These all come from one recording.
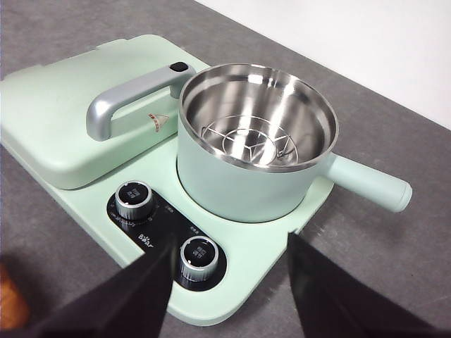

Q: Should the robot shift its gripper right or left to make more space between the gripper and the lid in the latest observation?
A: right
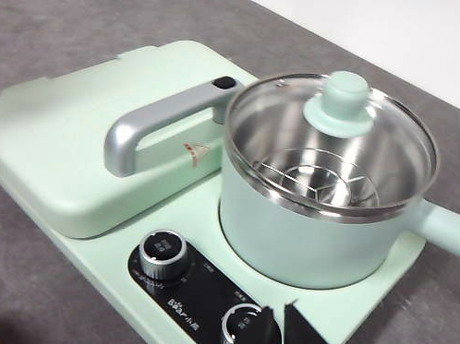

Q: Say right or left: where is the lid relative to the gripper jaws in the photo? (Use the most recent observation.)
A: right
